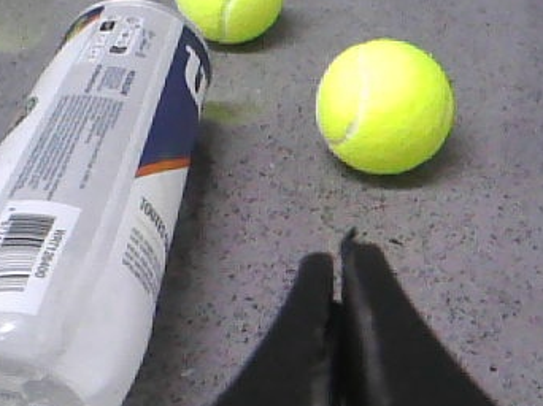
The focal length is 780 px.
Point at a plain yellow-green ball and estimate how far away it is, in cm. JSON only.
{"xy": [385, 95], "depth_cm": 35.7}
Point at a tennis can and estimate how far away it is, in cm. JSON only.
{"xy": [24, 330], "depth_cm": 22.0}
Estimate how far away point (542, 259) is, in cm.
34.2
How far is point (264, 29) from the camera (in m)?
0.497
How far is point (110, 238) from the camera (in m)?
0.255
